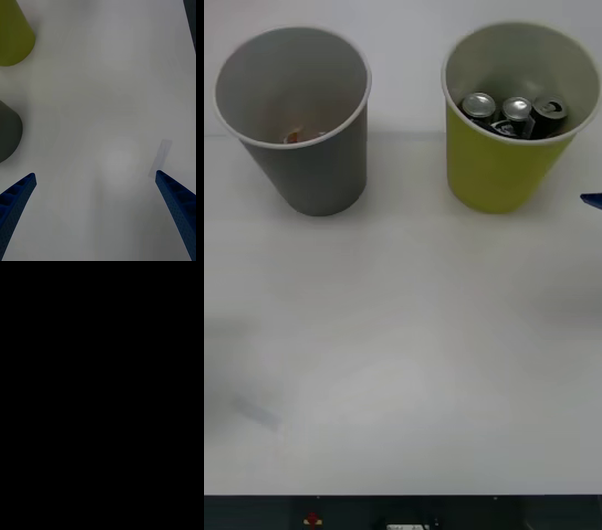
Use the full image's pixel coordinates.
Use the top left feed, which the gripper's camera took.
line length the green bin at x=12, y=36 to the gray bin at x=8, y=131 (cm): 25.7
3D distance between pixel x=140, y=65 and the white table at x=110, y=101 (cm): 12.2
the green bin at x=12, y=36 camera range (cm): 41.5
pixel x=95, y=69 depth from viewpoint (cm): 42.5
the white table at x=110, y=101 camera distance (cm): 38.7
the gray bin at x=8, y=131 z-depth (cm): 35.1
